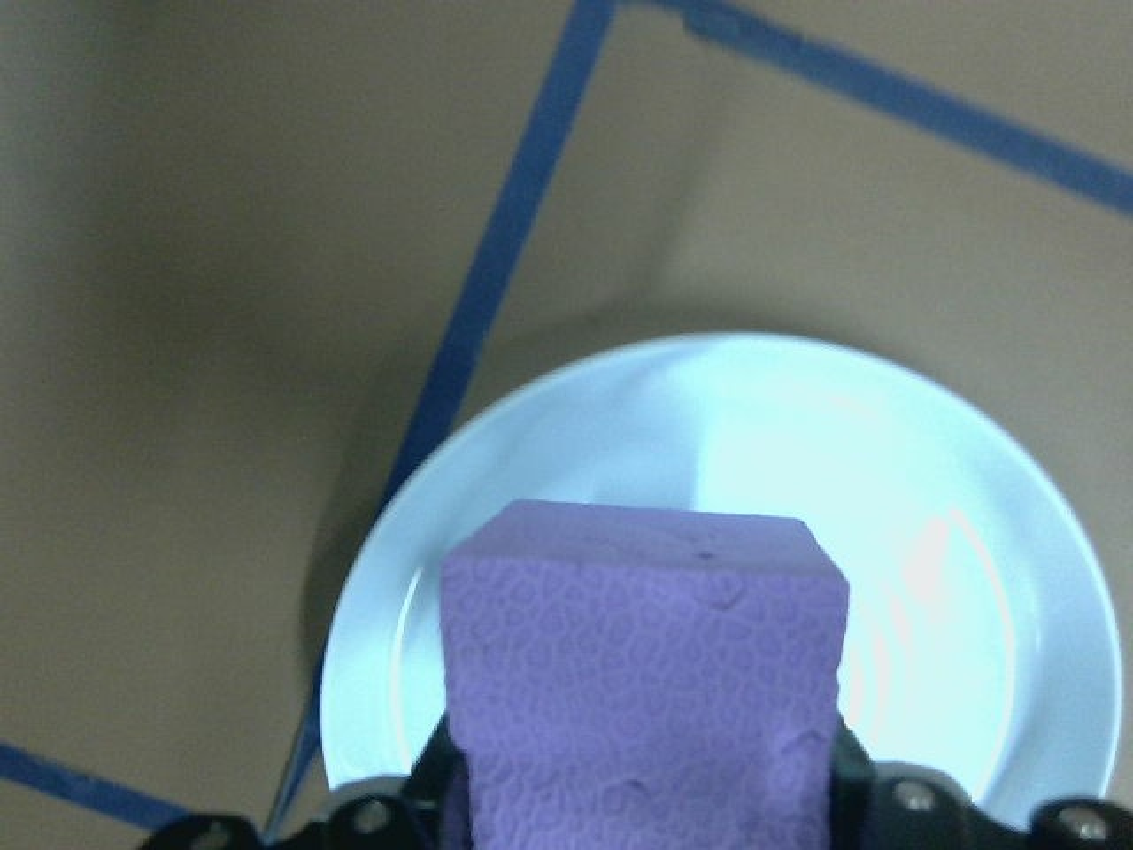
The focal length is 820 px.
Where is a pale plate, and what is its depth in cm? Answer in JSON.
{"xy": [981, 673], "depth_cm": 20.8}
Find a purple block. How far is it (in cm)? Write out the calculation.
Position in the image: (643, 656)
Endpoints: (447, 675), (834, 675)
Apparent size = 834 - 447 = 387 px
Actual size ~ 5.7 cm
Distance from the camera = focal length * actual size / apparent size = 820 * 5.7 / 387 = 12.1 cm
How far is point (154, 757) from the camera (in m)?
0.215
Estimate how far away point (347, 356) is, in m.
0.200
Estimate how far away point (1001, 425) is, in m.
0.204
